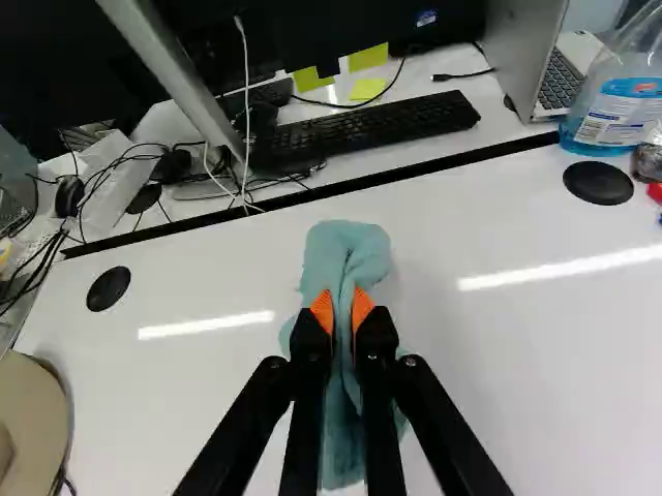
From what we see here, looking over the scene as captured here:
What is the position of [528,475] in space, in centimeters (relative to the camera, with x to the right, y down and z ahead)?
(17.5, 20.4, 22.2)

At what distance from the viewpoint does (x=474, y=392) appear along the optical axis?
0.869 ft

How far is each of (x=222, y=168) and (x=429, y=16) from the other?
0.443m

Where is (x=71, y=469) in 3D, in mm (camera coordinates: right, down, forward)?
(-350, 276, 298)

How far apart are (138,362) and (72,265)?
1.060ft

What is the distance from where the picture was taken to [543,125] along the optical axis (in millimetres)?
433

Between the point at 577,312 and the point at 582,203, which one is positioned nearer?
the point at 577,312

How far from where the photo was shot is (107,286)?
44.7 cm

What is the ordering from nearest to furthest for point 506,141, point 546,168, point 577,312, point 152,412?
point 577,312
point 152,412
point 546,168
point 506,141

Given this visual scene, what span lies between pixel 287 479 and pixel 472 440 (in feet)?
0.218

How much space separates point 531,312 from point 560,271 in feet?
0.238

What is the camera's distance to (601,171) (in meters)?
0.367

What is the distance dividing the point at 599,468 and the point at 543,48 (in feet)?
1.709

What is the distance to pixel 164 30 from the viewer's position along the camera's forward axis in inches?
12.18

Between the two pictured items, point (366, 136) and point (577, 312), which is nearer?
point (577, 312)

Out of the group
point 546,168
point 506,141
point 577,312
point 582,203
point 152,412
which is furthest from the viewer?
point 506,141

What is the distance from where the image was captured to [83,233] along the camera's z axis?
50.5 cm

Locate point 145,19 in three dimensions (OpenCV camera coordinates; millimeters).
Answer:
(-235, -288, 283)

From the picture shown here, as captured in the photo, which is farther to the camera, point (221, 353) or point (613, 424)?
point (221, 353)

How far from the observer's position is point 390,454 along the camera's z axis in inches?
3.37

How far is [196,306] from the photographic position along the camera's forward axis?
0.392m

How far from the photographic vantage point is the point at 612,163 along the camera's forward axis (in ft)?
1.215

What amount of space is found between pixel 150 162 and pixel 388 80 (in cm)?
59.9
